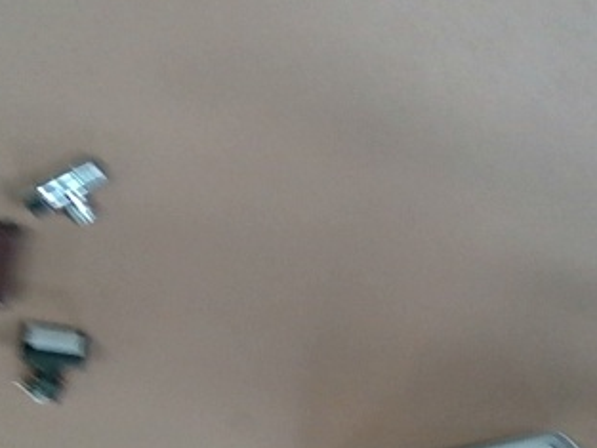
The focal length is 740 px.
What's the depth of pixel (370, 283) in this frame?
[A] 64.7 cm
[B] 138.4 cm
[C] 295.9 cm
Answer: [A] 64.7 cm
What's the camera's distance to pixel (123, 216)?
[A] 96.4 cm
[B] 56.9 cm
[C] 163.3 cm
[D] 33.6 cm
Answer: [B] 56.9 cm
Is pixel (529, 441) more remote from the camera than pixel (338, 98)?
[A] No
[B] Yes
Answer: [B] Yes
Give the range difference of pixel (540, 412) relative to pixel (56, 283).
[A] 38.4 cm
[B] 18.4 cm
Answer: [B] 18.4 cm
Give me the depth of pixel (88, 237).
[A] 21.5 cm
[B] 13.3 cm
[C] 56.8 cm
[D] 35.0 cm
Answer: [C] 56.8 cm
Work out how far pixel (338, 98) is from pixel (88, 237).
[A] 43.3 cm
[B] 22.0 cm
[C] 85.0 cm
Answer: [B] 22.0 cm
